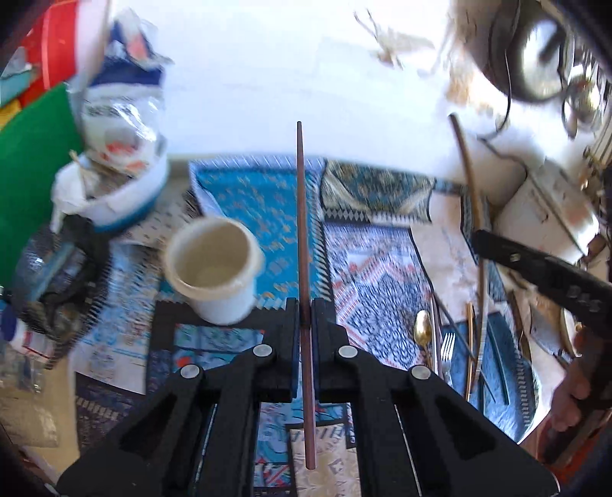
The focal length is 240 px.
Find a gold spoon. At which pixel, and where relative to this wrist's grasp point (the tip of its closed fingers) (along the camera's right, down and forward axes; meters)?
(421,328), offset (0.157, 0.077, 0.149)

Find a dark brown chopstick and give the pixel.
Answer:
[302,214]

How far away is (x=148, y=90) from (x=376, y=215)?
1.338ft

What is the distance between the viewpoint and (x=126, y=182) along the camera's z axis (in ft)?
0.81

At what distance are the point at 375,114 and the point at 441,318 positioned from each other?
0.34m

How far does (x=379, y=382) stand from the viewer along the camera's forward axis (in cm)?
6.1

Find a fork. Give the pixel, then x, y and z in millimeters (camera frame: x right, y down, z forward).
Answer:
(447, 345), at (210, 148, 282)

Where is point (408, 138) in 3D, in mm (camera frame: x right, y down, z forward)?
(180, -191, 359)

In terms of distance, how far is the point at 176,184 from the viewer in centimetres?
35.6

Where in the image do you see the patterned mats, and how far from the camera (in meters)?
[383, 290], 0.322 meters

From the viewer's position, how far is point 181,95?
26.9 centimetres

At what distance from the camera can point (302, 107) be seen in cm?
31.6

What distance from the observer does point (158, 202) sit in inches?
12.79

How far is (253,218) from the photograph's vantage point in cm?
35.5

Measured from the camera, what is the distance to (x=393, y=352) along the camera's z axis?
268 mm

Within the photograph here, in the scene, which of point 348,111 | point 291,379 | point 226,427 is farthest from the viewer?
point 348,111

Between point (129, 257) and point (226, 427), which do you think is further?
point (129, 257)

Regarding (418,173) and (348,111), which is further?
(418,173)

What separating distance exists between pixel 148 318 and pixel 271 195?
27.3 cm

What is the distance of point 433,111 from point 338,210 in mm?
251

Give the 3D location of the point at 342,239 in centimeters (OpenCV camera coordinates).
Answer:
(5.5, -1.0, 36.3)
